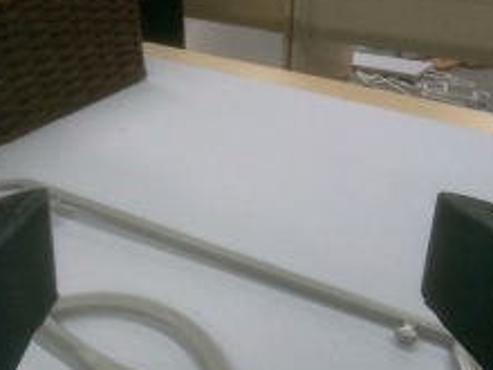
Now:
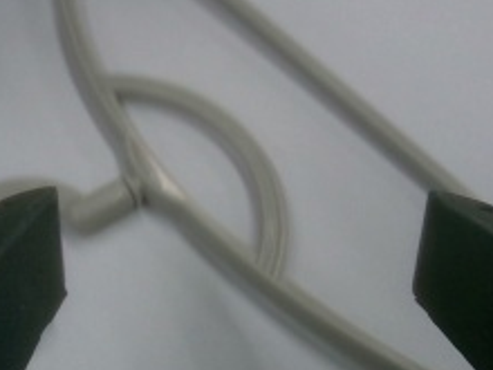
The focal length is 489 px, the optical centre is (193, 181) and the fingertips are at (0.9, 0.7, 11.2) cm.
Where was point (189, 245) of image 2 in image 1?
out of view
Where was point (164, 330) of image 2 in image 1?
out of view
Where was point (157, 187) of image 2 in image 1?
out of view
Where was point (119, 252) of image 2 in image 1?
out of view
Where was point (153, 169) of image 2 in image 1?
[105, 361]
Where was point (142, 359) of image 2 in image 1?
out of view
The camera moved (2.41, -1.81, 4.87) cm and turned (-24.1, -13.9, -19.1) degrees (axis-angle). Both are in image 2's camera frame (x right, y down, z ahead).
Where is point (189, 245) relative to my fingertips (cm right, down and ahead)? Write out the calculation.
In image 1: out of view, so can't triangulate
Estimated depth ≈ 18.3 cm
Right of the camera = (x - centre x) · depth / focal length = (189 - 193) · 18.3 / 489 = -0.1 cm
Down from the camera = (y - centre y) · depth / focal length = (245 - 181) · 18.3 / 489 = 2.4 cm
From the fingertips = (right, down, depth) - fingertips = (-0.1, 2.4, 18.3) - (0.9, 0.7, 11.2) = (-1.0, 1.7, 7.1) cm
Would closing now pinch that exact spot? no
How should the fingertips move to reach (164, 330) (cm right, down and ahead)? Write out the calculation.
In image 1: out of view, so can't triangulate
Estimated depth ≈ 16.5 cm
Right of the camera = (x - centre x) · depth / focal length = (164 - 193) · 16.5 / 489 = -1.0 cm
Down from the camera = (y - centre y) · depth / focal length = (330 - 181) · 16.5 / 489 = 5.0 cm
From the fingertips = (right, down, depth) - fingertips = (-1.0, 5.0, 16.5) - (0.9, 0.7, 11.2) = (-1.9, 4.3, 5.3) cm
Would closing now pinch that exact spot? no
